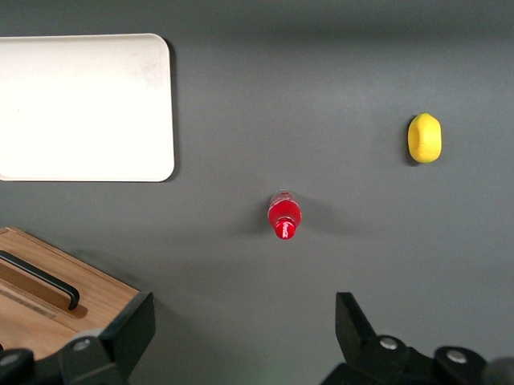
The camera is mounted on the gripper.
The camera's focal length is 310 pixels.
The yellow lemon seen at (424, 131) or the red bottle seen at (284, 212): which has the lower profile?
the yellow lemon
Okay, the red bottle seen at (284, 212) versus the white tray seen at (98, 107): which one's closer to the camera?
the red bottle
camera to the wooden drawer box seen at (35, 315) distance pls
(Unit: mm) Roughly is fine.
468 millimeters
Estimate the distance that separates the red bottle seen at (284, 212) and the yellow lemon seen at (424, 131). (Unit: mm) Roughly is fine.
279 millimeters
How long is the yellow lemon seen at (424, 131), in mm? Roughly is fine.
83 millimeters
